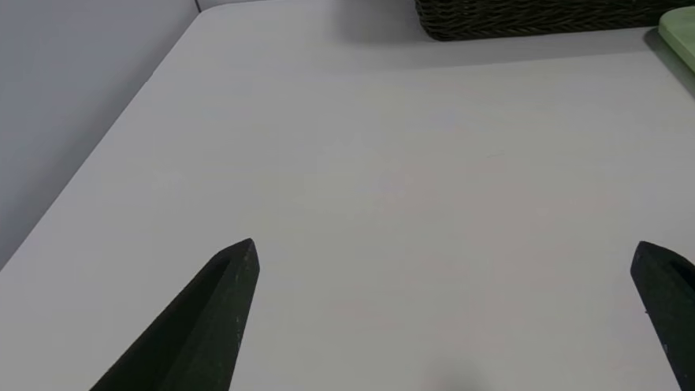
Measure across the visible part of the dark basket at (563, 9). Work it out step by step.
Real size ≈ 20.9 cm
Edges: (417, 11), (667, 11)
Size in pixels = 667 - 417 = 250 px
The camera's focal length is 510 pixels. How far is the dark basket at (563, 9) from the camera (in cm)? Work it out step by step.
Depth = focal length * real size / size in pixels = 510 * 20.9 / 250 = 42.6 cm
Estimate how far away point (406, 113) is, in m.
0.362
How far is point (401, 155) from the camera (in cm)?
32.4
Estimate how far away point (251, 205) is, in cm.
30.1
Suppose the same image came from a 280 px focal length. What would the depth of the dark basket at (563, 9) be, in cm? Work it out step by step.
Depth = focal length * real size / size in pixels = 280 * 20.9 / 250 = 23.4 cm
